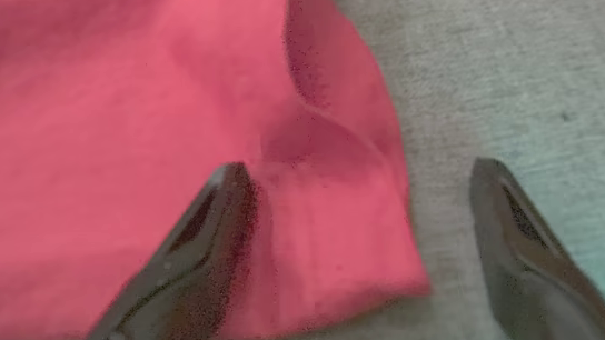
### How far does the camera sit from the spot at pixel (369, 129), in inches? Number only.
4.1

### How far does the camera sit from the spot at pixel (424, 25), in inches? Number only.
4.8

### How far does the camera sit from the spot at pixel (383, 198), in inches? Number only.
3.8

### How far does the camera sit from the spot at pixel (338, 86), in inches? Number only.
4.3

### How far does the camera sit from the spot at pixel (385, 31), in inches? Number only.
4.9

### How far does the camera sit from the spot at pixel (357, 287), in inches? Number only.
3.6

